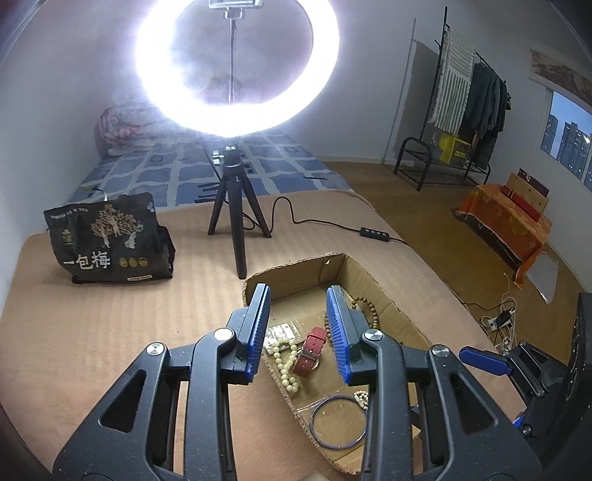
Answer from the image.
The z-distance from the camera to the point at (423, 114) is 71.3 inches.
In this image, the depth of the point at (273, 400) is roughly 8.2 inches.
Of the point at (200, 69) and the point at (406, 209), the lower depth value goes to the point at (200, 69).
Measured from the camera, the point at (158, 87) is 7.8 inches away.
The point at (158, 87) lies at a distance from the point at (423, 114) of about 94.4 inches.
